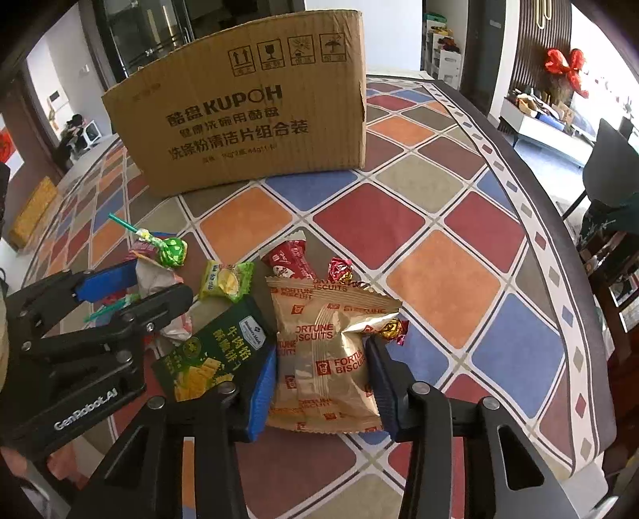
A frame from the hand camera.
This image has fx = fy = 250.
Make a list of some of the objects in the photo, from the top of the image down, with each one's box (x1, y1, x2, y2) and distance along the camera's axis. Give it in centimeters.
1. brown cardboard box: [103, 10, 365, 196], 14.5 cm
2. green lollipop: [109, 213, 188, 268], 16.5 cm
3. red candy packet: [258, 230, 317, 279], 15.2 cm
4. red gold wrapped candy: [327, 257, 353, 284], 14.4 cm
5. green snack packet: [199, 260, 254, 303], 15.3 cm
6. green snack packet: [152, 295, 274, 401], 12.8 cm
7. red gold wrapped candy: [380, 318, 409, 346], 12.4 cm

